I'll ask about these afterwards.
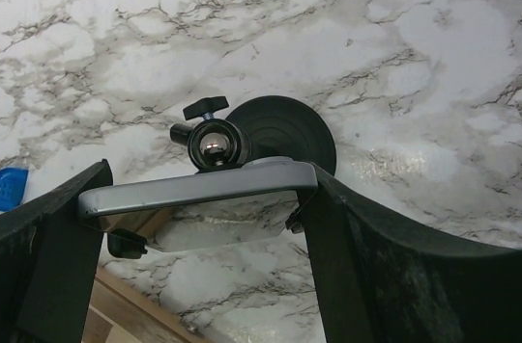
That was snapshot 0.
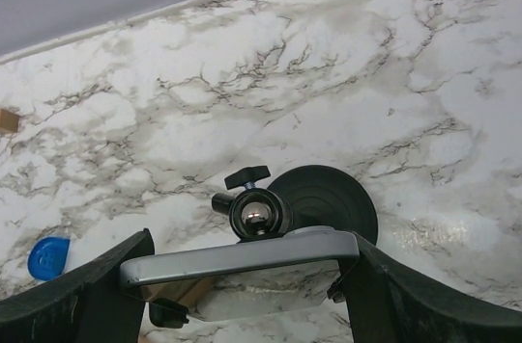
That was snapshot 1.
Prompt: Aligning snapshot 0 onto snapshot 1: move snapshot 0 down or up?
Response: Down

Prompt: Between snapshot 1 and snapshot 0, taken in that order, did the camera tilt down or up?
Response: Down

